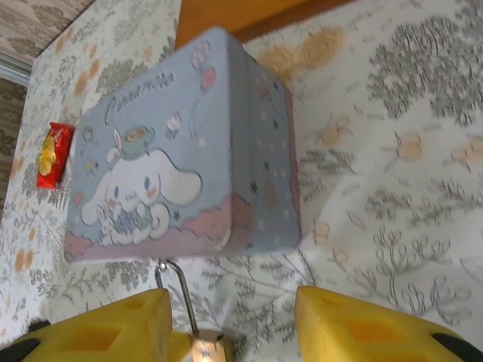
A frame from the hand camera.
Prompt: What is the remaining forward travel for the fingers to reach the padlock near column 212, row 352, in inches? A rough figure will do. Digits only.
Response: 3

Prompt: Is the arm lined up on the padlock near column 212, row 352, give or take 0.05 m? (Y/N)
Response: N

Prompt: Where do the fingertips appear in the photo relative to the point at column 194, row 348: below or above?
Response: above

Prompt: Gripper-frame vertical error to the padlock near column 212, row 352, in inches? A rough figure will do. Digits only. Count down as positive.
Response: 5

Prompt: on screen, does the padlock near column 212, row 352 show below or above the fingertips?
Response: below

